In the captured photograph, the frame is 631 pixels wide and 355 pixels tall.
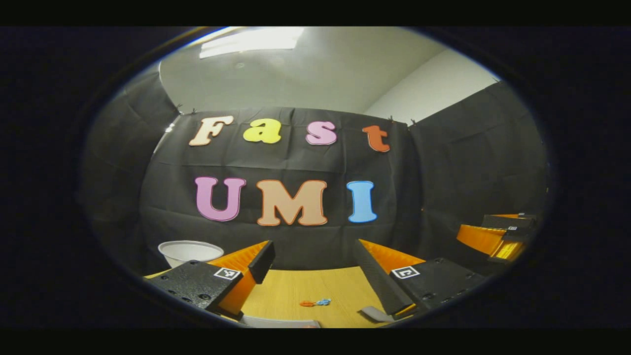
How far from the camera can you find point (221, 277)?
55 mm

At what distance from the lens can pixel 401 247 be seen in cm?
66.6

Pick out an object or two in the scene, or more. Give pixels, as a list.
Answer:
- wooden desktop (340,286)
- white bin (190,251)

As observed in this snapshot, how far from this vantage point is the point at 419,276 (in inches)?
2.02

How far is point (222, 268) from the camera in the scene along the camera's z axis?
64 millimetres

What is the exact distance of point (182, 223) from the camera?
50.2 cm

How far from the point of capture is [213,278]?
0.053m
